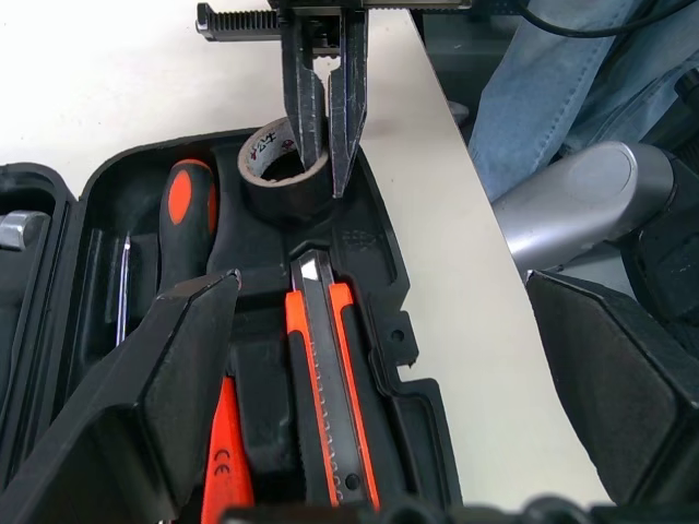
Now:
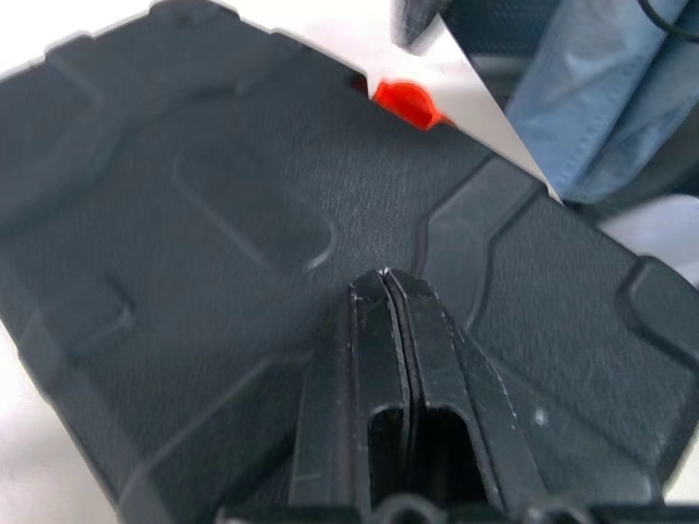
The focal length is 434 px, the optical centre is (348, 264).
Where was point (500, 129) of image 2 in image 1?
[422, 85]
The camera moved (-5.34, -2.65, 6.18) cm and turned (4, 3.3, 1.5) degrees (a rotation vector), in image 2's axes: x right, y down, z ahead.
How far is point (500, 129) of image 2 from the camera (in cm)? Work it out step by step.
In image 1: (422, 85)
Lens distortion: small
With the camera's turn undone = (422, 85) rotated by (-4, -3.3, -1.5) degrees = (391, 119)
Shift in x = 391 - 500 = -109 px
Pixels from centre = 391 - 348 = 43 px
Depth = (focal length * move right - pixels from centre * move ahead) / shift = (434 * (-5.34) - 43 * 6.18) / (-109) = (-2317.56 - 265.74) / (-109) = -2583.3 / (-109) = 23.7 cm
